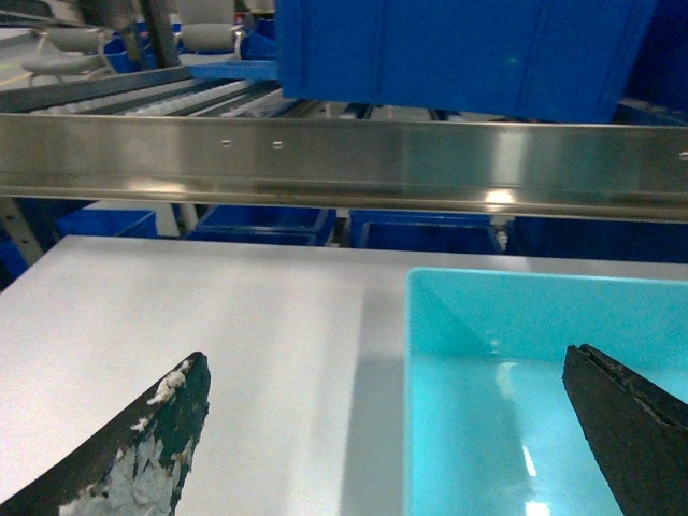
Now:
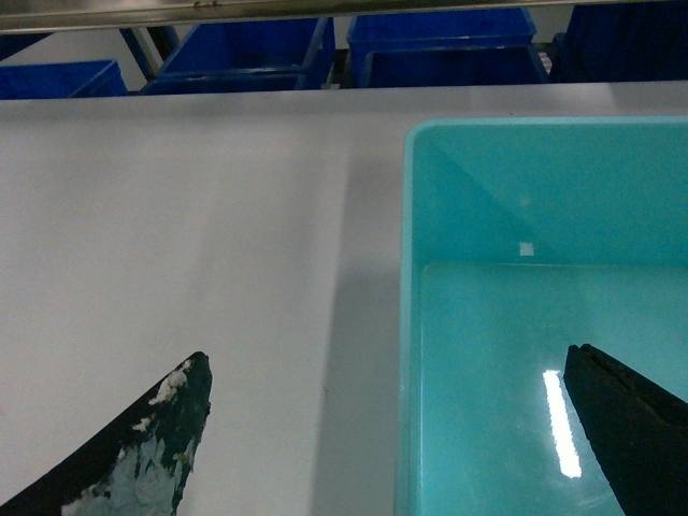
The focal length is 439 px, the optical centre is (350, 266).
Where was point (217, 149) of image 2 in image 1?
[279, 282]
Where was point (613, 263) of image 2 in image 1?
[530, 361]
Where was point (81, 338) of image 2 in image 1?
hidden
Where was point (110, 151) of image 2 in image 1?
[203, 277]
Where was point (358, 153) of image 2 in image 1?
[373, 290]
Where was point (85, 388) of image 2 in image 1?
hidden
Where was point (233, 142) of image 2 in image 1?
[289, 278]
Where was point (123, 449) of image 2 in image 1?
on the gripper
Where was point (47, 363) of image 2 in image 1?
hidden
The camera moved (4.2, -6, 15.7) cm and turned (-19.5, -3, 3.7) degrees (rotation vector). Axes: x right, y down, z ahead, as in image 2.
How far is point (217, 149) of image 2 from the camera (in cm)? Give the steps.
In image 1: (279, 282)
Lens distortion: small
With the camera's turn undone = (279, 282) rotated by (19.5, 3, -3.7) degrees = (296, 133)
Disparity in x = 296 - 217 = 79 px
Pixels from centre = 296 - 350 = -54 px
Depth = (focal length * move right - pixels from centre * move ahead) / disparity = (439 * 4.2 - (-54) * 15.7) / 79 = (1843.8 - (-847.8)) / 79 = 2691.6 / 79 = 34.1 cm
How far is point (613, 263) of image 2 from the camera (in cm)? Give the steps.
In image 1: (530, 361)
Lens distortion: small
With the camera's turn undone = (530, 361) rotated by (19.5, 3, -3.7) degrees = (557, 198)
Disparity in y = 198 - 263 = -65 px
Pixels from centre = 198 - 266 = -68 px
Depth = (focal length * move down - pixels from centre * move ahead) / disparity = (439 * (-6) - (-68) * 15.7) / (-65) = (-2634 - (-1067.6)) / (-65) = -1566.4 / (-65) = 24.1 cm
